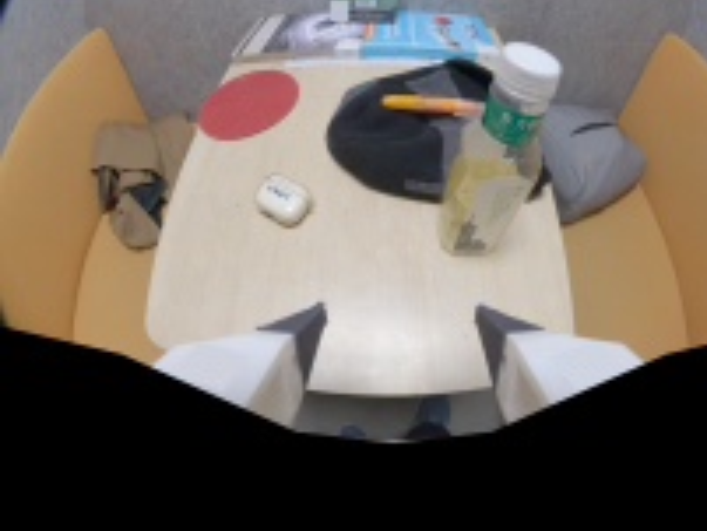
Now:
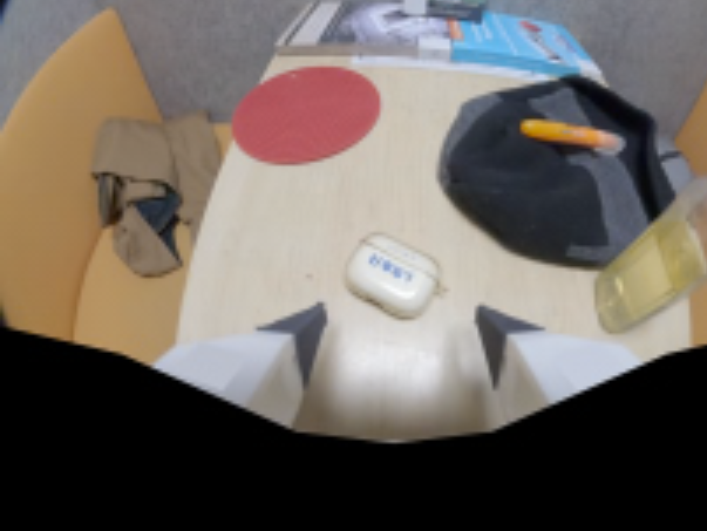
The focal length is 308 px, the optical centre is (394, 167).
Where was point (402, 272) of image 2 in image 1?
[283, 194]
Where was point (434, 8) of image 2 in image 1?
[355, 15]
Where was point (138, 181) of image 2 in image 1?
[131, 170]
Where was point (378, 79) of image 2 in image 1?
[300, 76]
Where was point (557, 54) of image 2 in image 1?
[457, 42]
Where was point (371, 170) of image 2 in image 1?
[283, 140]
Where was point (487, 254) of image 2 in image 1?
[350, 189]
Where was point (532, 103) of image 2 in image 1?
[408, 84]
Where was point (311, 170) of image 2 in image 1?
[246, 142]
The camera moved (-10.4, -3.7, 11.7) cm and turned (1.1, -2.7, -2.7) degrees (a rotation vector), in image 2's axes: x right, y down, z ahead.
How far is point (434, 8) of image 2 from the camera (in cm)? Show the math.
Same point in image 1: (355, 15)
Lens distortion: too large to triangulate
Depth ≈ 46.1 cm
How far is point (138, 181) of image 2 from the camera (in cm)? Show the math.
Same point in image 1: (131, 170)
Lens distortion: too large to triangulate
Depth ≈ 44.9 cm
